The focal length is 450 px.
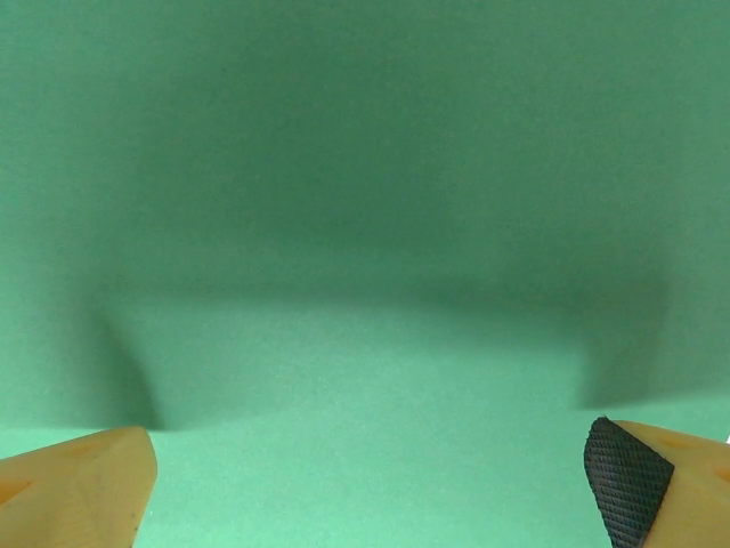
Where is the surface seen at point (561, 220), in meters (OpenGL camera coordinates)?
(0.037, 0.010, -0.085)

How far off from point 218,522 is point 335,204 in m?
0.089

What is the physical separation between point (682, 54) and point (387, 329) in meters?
0.071

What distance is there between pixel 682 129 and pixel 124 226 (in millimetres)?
103

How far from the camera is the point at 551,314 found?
3.64 inches

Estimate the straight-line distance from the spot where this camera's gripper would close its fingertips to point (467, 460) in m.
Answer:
0.029

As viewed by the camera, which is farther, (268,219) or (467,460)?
(467,460)

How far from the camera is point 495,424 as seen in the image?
0.104 metres

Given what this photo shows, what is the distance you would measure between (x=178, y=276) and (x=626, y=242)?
3.46 inches

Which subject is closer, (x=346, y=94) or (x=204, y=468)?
(x=346, y=94)

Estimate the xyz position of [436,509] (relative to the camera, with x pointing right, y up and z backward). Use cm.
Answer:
(1.8, -6.1, -11.4)

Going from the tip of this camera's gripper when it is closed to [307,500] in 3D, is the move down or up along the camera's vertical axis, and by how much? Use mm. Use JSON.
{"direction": "down", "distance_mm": 21}

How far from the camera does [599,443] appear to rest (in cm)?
8.9

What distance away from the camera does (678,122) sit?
0.256ft

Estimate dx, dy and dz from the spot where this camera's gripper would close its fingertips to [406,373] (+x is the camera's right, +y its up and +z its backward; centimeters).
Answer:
(0.7, 1.4, -0.4)

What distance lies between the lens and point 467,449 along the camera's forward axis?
10.6 centimetres

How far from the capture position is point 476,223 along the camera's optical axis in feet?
0.276

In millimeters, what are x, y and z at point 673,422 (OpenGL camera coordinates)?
(73, -36, -106)

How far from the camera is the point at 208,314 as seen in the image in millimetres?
90

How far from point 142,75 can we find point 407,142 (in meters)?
0.045

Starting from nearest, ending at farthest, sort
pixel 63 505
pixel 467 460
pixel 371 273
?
pixel 63 505 → pixel 371 273 → pixel 467 460

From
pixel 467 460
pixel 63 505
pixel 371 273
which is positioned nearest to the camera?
pixel 63 505

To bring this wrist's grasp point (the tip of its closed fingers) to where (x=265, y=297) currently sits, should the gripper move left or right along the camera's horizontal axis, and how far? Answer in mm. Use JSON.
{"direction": "left", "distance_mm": 22}

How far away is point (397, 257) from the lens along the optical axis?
0.283ft

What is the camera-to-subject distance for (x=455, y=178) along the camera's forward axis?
0.081 m

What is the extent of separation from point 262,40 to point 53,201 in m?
0.048
